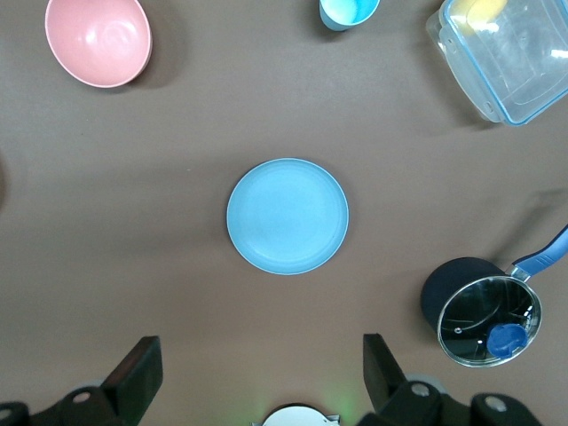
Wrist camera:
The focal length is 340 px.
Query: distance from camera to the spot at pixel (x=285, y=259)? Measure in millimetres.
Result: I'd estimate 593 mm.
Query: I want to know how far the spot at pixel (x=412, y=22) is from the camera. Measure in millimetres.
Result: Looks like 498 mm.
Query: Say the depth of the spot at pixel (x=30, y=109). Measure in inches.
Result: The spot at pixel (x=30, y=109) sits about 20.6 in away.
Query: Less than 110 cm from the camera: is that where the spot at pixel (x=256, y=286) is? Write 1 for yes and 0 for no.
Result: 1
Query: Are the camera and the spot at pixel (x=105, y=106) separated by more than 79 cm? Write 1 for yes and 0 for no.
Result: 0
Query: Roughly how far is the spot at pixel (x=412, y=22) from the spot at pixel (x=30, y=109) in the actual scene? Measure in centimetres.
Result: About 59.0 cm.
